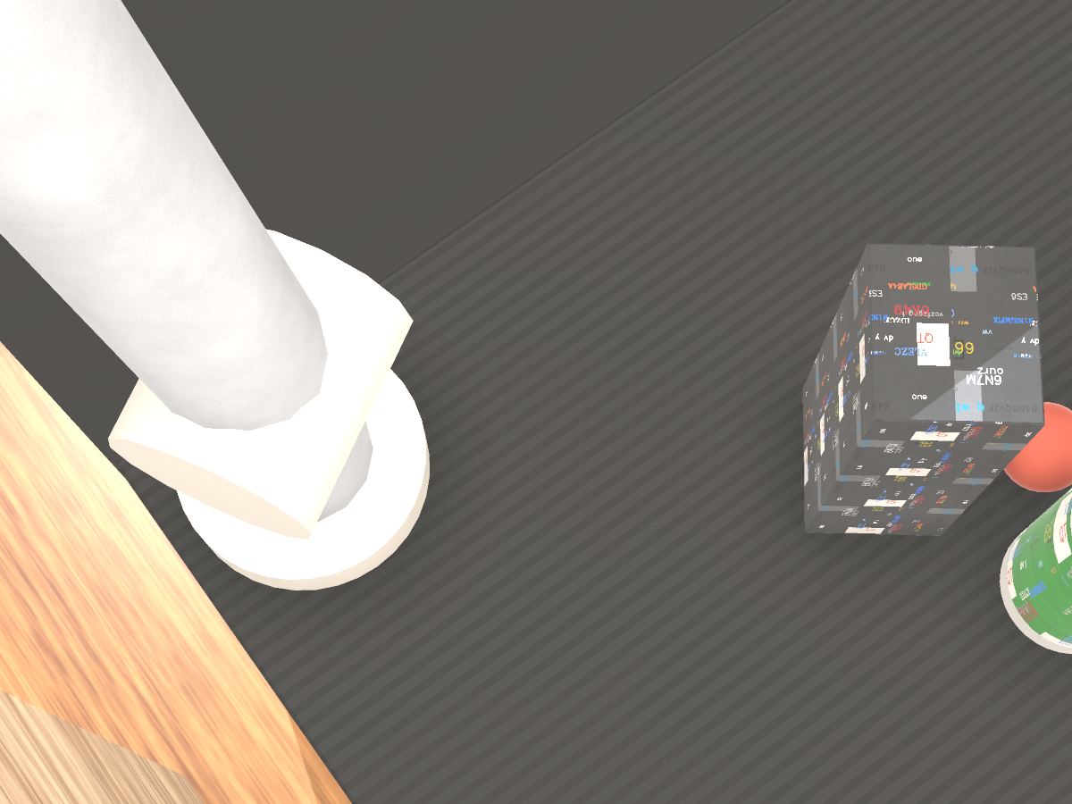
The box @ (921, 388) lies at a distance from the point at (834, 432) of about 9.6cm.
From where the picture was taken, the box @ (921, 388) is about 69.5cm away.
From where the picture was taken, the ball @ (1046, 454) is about 84.7cm away.
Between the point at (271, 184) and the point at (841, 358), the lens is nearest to the point at (841, 358).
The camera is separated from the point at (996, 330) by 70.1cm.
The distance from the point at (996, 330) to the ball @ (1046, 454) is 16.6cm.
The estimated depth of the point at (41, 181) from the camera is 50.3cm.
